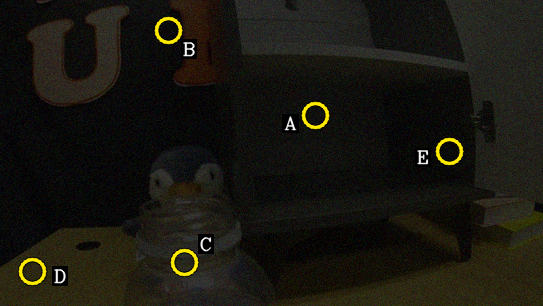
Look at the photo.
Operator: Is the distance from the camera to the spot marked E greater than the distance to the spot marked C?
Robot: yes
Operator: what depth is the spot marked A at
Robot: roughly 59.9 cm
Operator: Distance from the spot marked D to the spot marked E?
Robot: roughly 77.0 cm
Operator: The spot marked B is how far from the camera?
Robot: roughly 71.1 cm
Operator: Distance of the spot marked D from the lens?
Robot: roughly 37.9 cm
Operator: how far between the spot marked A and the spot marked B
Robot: roughly 46.3 cm
